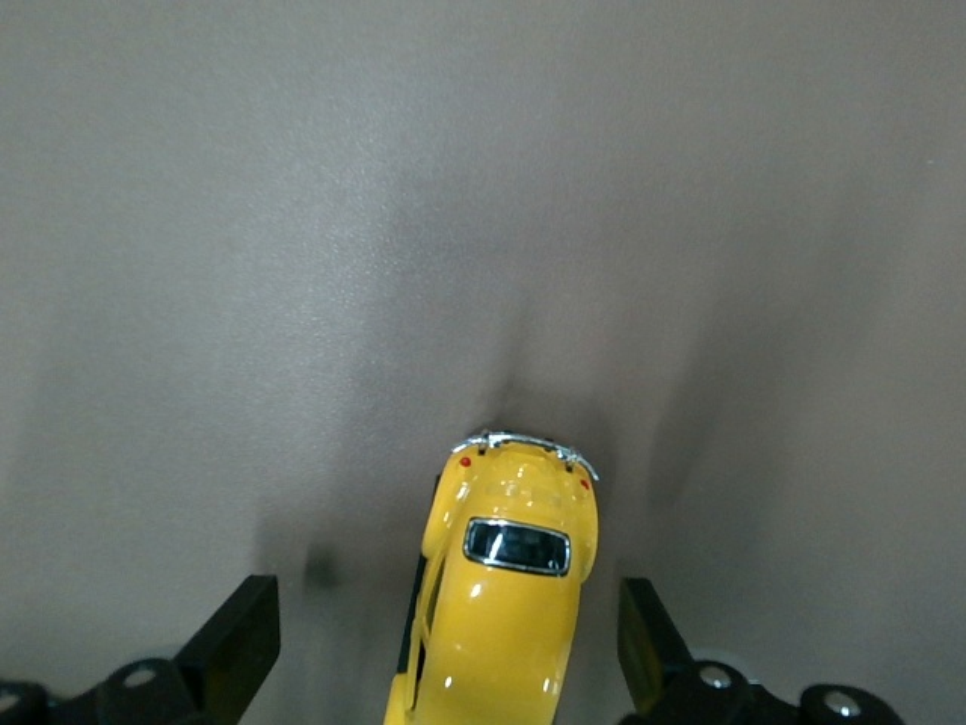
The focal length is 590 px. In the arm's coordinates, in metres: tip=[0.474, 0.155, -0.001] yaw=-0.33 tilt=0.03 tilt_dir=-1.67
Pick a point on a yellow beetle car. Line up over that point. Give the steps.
Yellow beetle car: at (504, 567)
Where the gripper would land: (450, 590)
Offset right in the picture ≈ 0.014 m
Offset up in the picture ≈ 0.023 m
Picture right, in the arm's axes = (cos(yaw), sin(yaw)) = (cos(-0.33), sin(-0.33)) = (0.946, -0.324)
Picture up, in the arm's axes = (-sin(yaw), cos(yaw)) = (0.324, 0.946)
Move = offset right · picture right + offset up · picture up = 0.014 · (0.946, -0.324) + 0.023 · (0.324, 0.946) = (0.021, 0.017) m
Target = tip + move = (0.474, 0.155) + (0.021, 0.017) = (0.495, 0.172) m
Length of the move = √(0.021² + 0.017²) = 0.027 m
Lined up already (within 0.02 m)? 0.027 ≥ 0.02, so no
